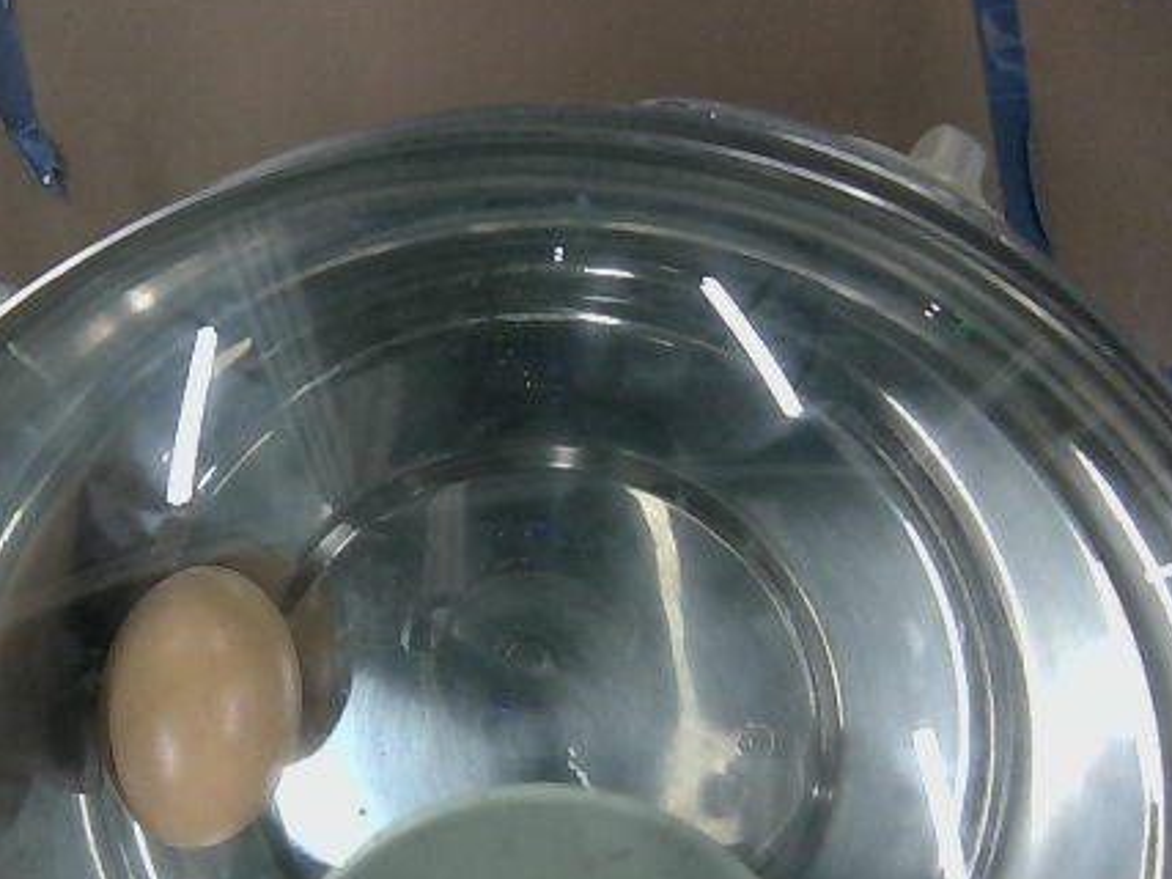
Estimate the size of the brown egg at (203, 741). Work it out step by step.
True size ≈ 5.9 cm
Endpoints: (203, 567), (203, 844)
Size in the image = 844 − 567 = 277 px
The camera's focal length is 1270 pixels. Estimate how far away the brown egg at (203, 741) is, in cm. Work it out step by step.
Depth = focal length × true size / size in the image = 1270 × 5.9 / 277 = 27.1 cm
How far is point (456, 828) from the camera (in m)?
0.157
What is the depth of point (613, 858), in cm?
15.4
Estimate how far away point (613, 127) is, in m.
0.189
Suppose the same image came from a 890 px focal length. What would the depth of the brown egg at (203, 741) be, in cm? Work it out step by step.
Depth = focal length × true size / size in the image = 890 × 5.9 / 277 = 19.0 cm
